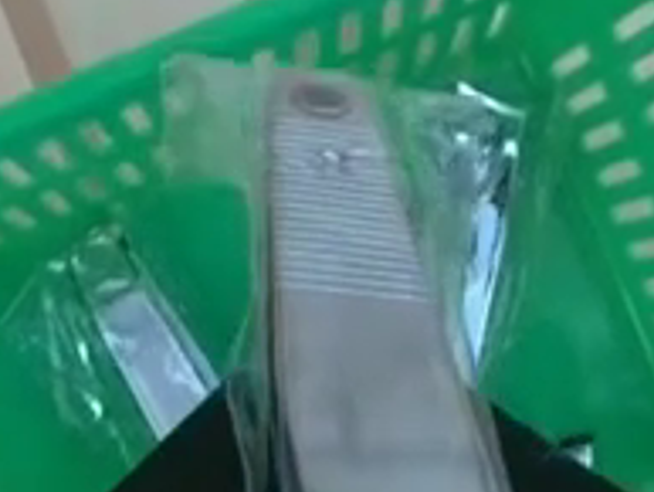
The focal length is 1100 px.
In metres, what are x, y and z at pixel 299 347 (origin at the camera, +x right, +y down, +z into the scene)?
(-0.002, 0.008, 0.086)

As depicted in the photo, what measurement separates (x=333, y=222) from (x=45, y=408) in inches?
4.81

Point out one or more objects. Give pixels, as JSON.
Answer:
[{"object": "clear-wrapped silver metal nail clipper", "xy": [343, 405]}]

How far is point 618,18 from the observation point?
171 millimetres

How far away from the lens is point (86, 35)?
20.8 cm

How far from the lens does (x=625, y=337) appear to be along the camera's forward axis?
0.21m

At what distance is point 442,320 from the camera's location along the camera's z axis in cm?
9.0

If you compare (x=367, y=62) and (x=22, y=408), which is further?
(x=22, y=408)

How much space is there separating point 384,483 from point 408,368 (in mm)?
12

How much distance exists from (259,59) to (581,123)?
6.6 cm

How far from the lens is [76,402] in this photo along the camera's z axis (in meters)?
0.20

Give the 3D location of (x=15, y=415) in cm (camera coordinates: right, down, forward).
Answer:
(-5.8, 3.2, 20.2)

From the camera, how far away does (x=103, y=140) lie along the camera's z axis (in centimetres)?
16.6

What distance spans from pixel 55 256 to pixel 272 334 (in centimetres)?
12.4

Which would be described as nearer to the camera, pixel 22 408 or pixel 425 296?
pixel 425 296

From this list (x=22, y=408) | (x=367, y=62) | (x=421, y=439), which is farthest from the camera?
(x=22, y=408)

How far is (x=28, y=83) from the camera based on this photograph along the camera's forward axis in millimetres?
208

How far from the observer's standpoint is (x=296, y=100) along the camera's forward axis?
0.11 metres
